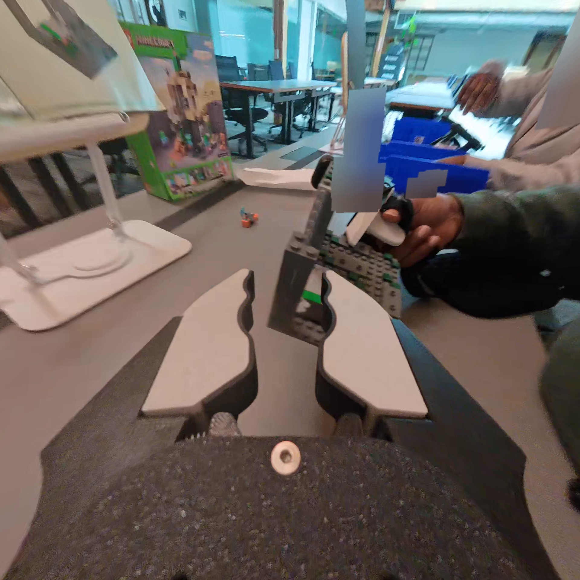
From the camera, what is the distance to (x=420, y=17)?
14.948 feet

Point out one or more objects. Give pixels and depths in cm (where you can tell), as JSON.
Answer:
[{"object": "grey table", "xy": [219, 251], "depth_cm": 40.2}, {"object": "build", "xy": [314, 270]}, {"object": "white stand", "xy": [94, 260], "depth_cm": 34.6}]

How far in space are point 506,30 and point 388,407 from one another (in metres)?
7.078

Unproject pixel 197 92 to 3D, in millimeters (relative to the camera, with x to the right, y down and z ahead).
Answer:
(-184, -394, 486)

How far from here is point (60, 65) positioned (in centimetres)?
25.7

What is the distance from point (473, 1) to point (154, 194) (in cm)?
687.5

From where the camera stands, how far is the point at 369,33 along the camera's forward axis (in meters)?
4.996

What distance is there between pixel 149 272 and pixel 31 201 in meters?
2.545

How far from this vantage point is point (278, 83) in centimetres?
323.8

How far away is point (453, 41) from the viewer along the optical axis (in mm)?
4524

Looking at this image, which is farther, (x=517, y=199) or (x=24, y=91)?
(x=517, y=199)

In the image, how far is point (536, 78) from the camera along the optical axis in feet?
2.307

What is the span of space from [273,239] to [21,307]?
342 mm

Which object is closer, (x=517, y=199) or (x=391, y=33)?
(x=517, y=199)

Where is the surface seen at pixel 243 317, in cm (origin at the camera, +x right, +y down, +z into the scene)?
(-1.8, 1.1, 9.6)

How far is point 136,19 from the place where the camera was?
3870 millimetres

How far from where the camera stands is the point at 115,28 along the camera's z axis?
0.326 metres

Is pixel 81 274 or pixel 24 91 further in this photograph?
pixel 81 274
